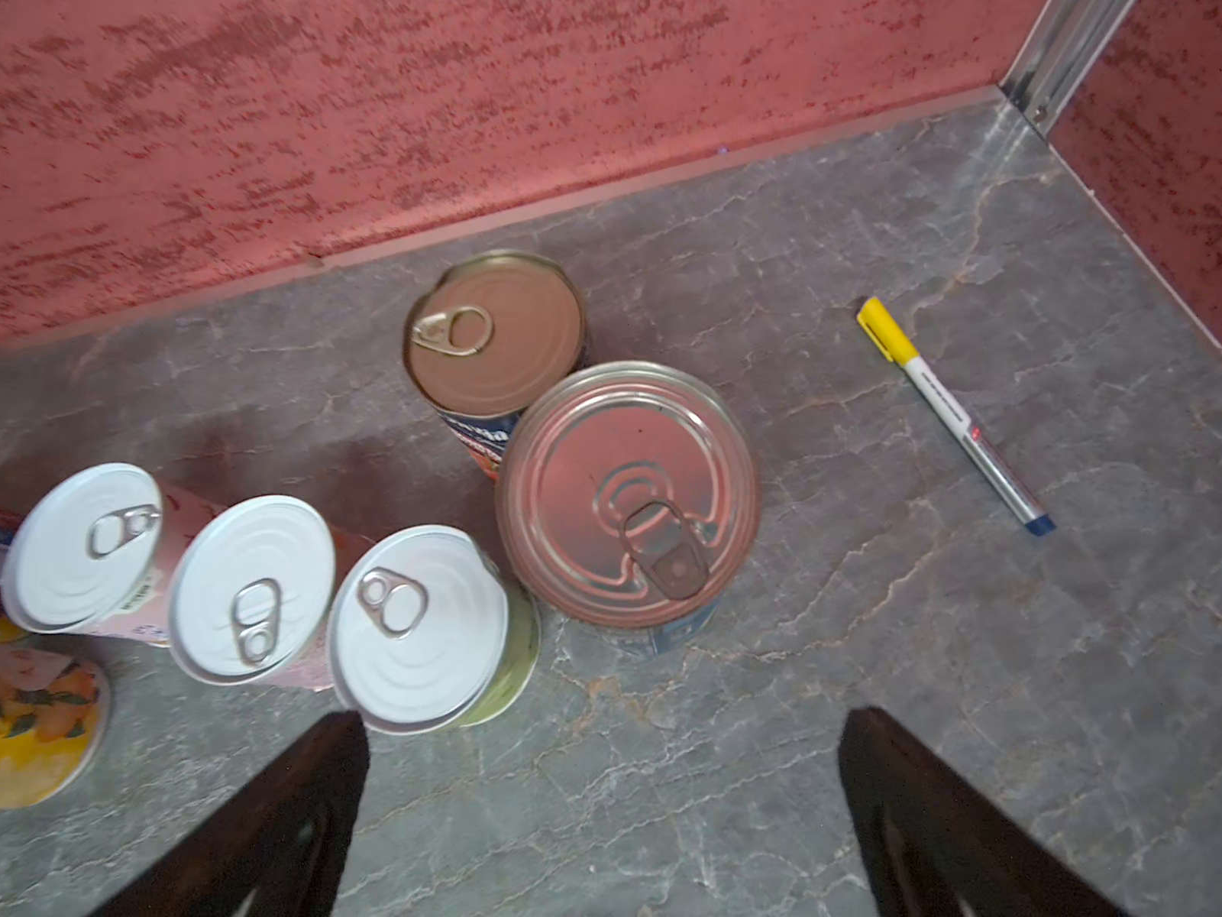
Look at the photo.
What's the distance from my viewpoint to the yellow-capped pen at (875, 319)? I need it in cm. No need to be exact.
29 centimetres
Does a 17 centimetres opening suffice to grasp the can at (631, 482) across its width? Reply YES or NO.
YES
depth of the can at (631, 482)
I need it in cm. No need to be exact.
17 centimetres
